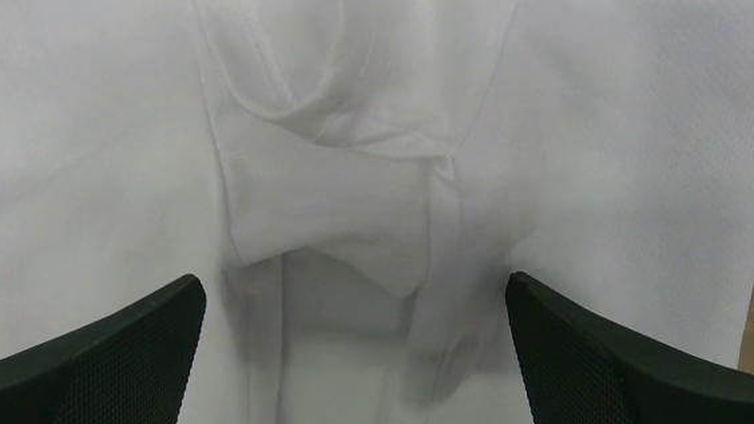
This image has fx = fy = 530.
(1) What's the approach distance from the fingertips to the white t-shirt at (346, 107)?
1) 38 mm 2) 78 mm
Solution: 1)
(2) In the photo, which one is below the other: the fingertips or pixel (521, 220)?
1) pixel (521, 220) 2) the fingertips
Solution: 2)
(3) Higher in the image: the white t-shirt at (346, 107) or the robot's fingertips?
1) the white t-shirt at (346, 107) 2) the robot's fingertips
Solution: 1)
